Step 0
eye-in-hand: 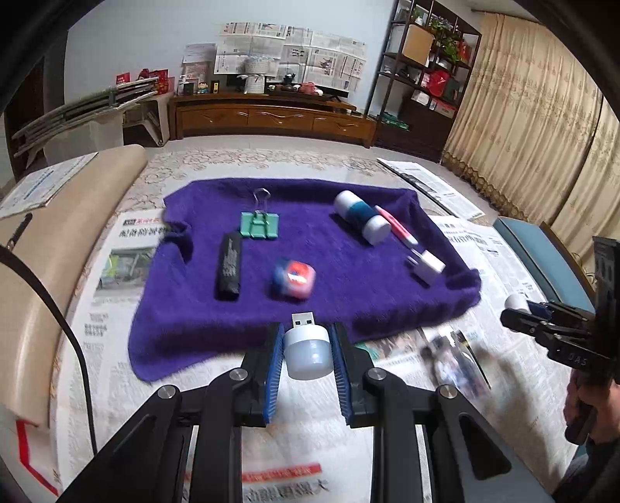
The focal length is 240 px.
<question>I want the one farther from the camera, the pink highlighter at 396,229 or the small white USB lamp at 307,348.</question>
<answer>the pink highlighter</answer>
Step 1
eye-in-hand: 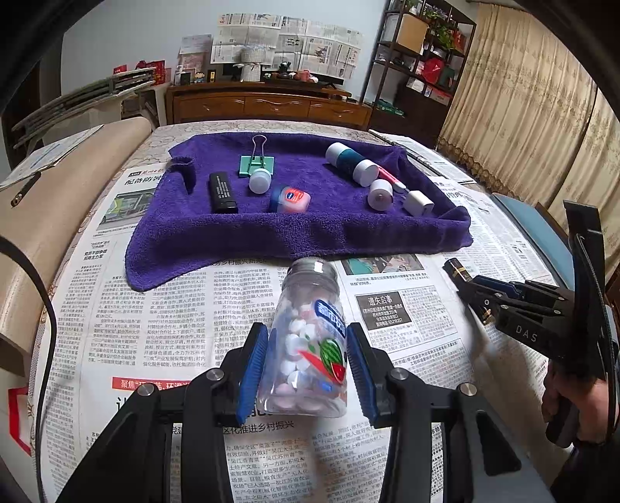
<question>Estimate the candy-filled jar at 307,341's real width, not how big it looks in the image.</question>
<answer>3.2 centimeters</answer>
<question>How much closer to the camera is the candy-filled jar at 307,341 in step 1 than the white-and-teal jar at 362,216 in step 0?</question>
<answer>19.1 centimeters</answer>
